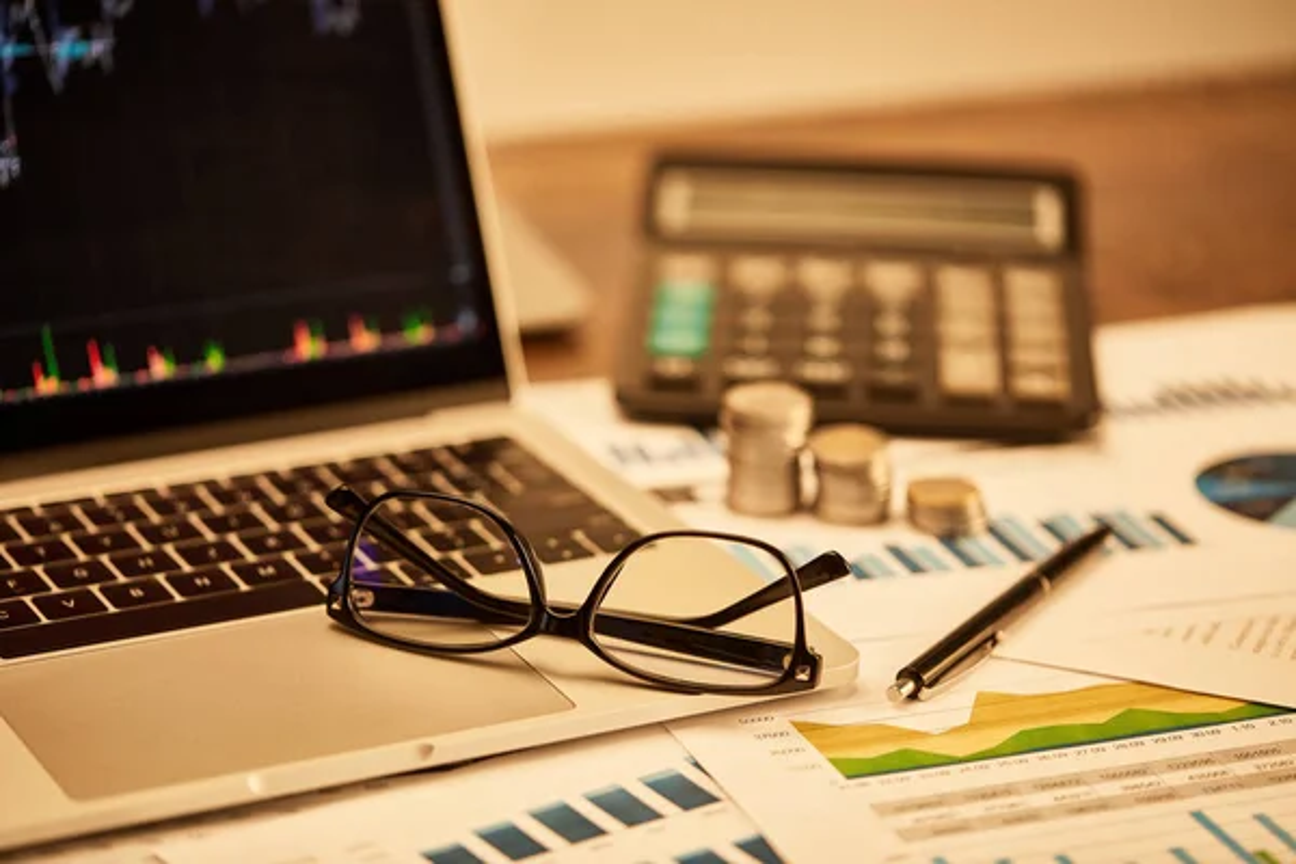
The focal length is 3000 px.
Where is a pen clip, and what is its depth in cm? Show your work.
Position in the image: (960, 666)
Edge pixels: (919, 698), (999, 638)
Apparent size = √((999 - 919)² + (698 - 638)²) = 100 px
Actual size ≈ 2.9 cm
Distance = focal length × actual size / apparent size = 3000 × 2.9 / 100 = 87.0 cm
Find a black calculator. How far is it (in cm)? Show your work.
Position in the image: (862, 294)
Edge pixels: (638, 281), (1087, 312)
Apparent size = √((1087 - 638)² + (312 - 281)²) = 450 px
Actual size ≈ 16.2 cm
Distance = focal length × actual size / apparent size = 3000 × 16.2 / 450 = 108.0 cm
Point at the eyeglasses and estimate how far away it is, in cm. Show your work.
Position in the image: (599, 616)
Edge pixels: (344, 560), (802, 629)
Apparent size = √((802 - 344)² + (629 - 560)²) = 463 px
Actual size ≈ 13.5 cm
Distance = focal length × actual size / apparent size = 3000 × 13.5 / 463 = 87.5 cm
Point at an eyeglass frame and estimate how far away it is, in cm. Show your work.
Position in the image: (584, 614)
Edge pixels: (342, 562), (804, 631)
Apparent size = √((804 - 342)² + (631 - 562)²) = 467 px
Actual size ≈ 13.4 cm
Distance = focal length × actual size / apparent size = 3000 × 13.4 / 467 = 86.1 cm
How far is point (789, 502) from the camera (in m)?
0.99
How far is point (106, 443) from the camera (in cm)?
97.6
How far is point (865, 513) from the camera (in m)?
0.98
